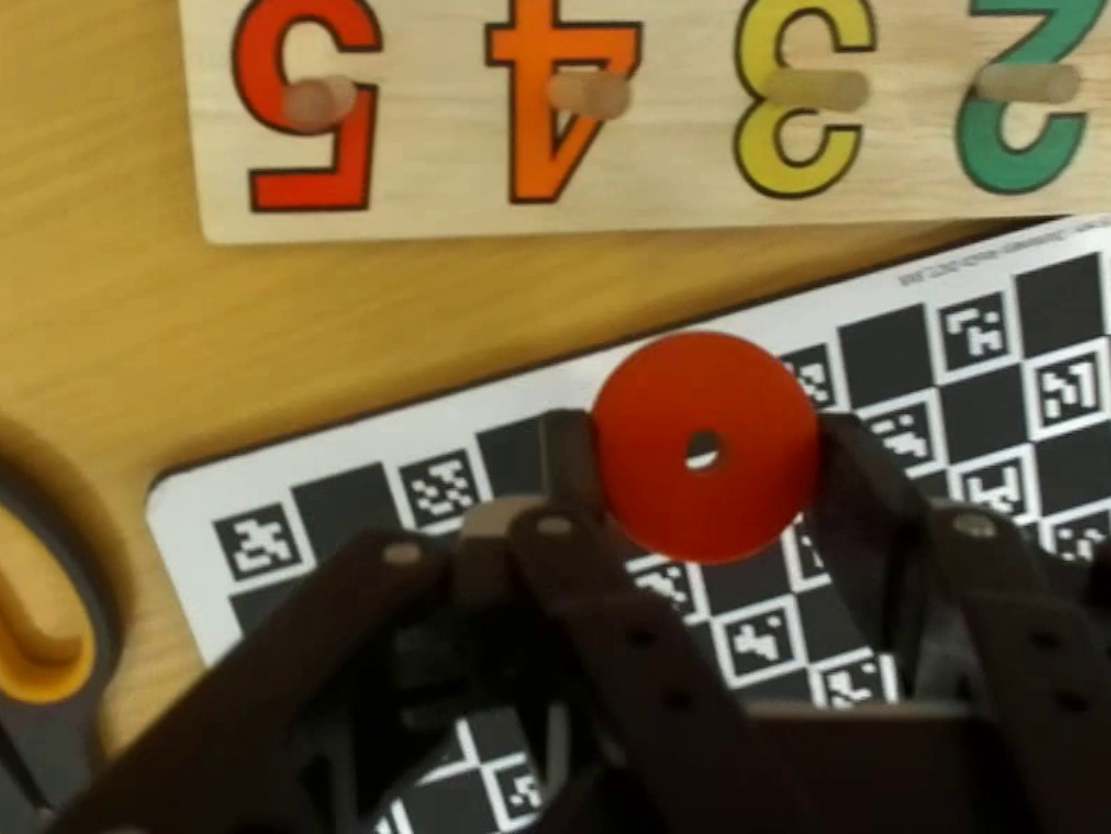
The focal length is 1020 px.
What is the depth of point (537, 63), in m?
0.18
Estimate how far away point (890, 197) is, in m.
0.20
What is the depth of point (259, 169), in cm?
18.4
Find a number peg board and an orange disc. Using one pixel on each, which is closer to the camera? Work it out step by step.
Number peg board: at (424, 23), depth ~ 18.0 cm
Orange disc: at (703, 413), depth ~ 15.4 cm
Depths: 15.4 < 18.0
Answer: orange disc
